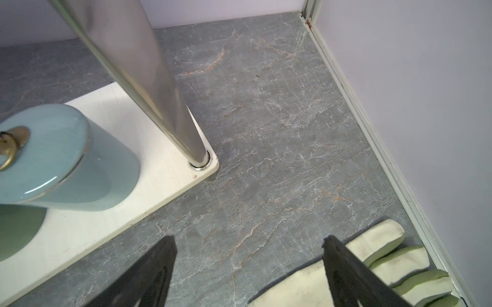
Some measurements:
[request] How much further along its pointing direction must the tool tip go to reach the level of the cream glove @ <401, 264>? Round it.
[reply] Approx. 9 cm.
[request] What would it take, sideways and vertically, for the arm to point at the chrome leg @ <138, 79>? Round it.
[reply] Left by 6 cm, up by 8 cm.
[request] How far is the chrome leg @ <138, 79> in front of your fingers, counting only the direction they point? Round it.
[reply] Approx. 4 cm.
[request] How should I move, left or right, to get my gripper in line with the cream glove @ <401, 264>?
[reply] Right.
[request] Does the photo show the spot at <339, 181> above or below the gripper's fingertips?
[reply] Above.
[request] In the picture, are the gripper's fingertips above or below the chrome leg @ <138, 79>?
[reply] Below.
